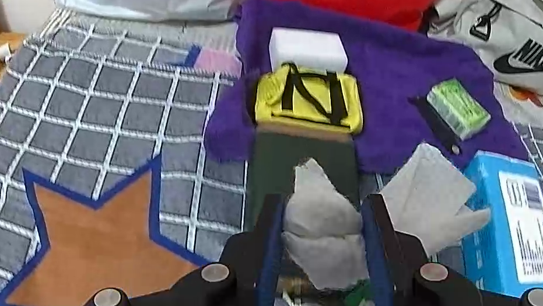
Operator: Does the right side of the frame lie nearer to the green sponge than the left side does?
Robot: Yes.
Operator: Which way, left or right in the camera view, would the green sponge need to slide to close the horizontal gap with the white sponge block seen at [308, 50]?
Robot: Left.
Operator: Which way should a virtual pan shift the view, left or right, so that the checked bed cover seen at [95, 117] drifts toward the centre?
Robot: Left.
